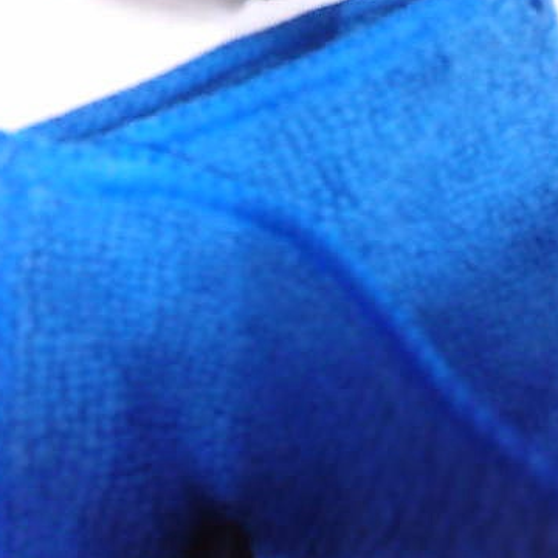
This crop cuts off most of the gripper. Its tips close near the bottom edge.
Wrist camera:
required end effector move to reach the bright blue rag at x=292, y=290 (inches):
right by 0.4 / up by 1.1 / forward by 0.8
